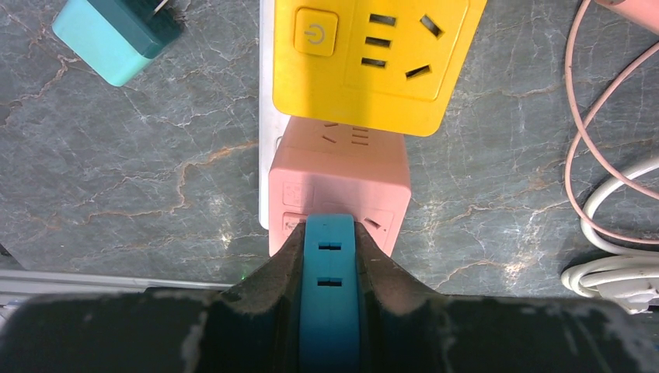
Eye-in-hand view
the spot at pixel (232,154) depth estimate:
23.9 centimetres
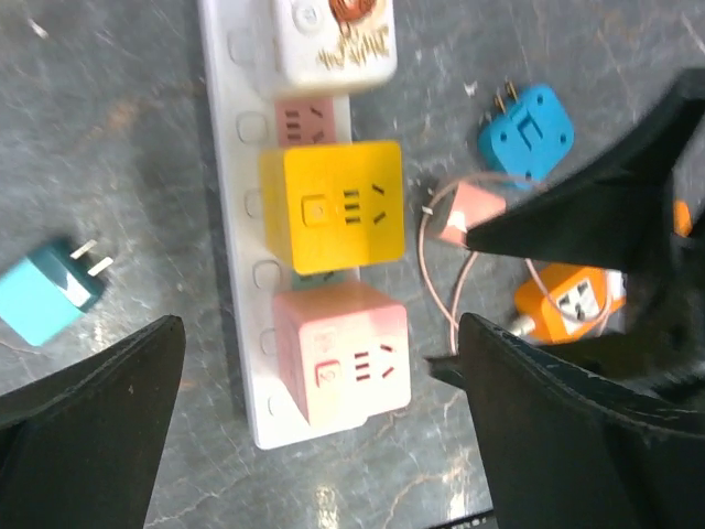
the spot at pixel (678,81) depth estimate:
17.9 centimetres
